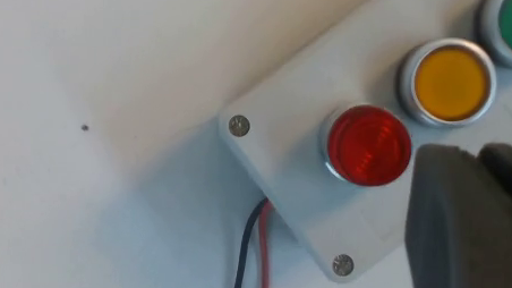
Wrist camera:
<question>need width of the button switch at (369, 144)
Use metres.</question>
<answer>0.029 m or so.</answer>
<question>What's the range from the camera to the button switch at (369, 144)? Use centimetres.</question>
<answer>About 21.7 cm from the camera.</answer>
